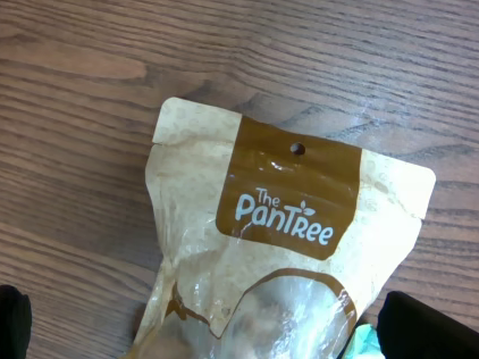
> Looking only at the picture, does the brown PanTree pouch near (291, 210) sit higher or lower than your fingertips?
higher
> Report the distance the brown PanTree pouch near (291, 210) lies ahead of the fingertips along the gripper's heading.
8.6 cm
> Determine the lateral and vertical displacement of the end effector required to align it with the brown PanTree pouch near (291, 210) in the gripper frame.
right: 4.5 cm, then down: 2.2 cm
